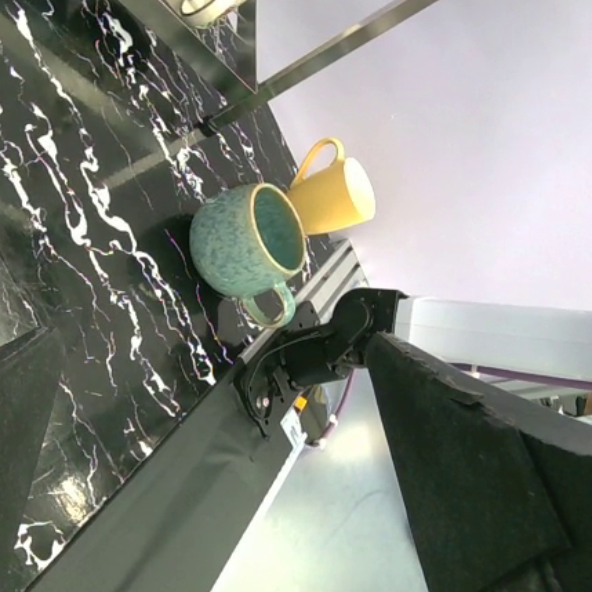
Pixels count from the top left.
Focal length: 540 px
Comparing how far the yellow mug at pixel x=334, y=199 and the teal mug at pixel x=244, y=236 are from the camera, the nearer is the teal mug.
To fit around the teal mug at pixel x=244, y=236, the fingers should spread 11 cm.
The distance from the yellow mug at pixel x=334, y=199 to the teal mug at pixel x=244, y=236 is 21 cm.
